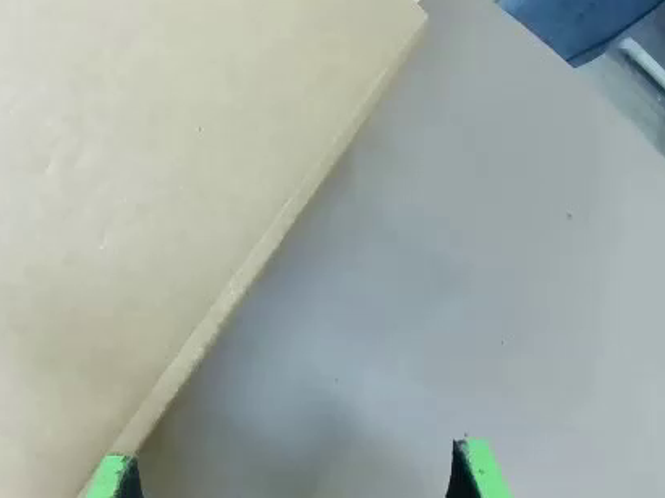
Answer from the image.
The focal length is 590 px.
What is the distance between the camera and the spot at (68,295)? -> Close to 13.2 centimeters.
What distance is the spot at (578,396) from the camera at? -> Somewhere near 29.0 centimeters.
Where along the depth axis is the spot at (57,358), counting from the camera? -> That's 13.0 centimeters.
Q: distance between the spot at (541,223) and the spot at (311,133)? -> Roughly 18.8 centimeters.
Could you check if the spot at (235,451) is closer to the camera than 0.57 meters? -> Yes.
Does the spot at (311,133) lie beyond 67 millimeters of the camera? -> Yes.
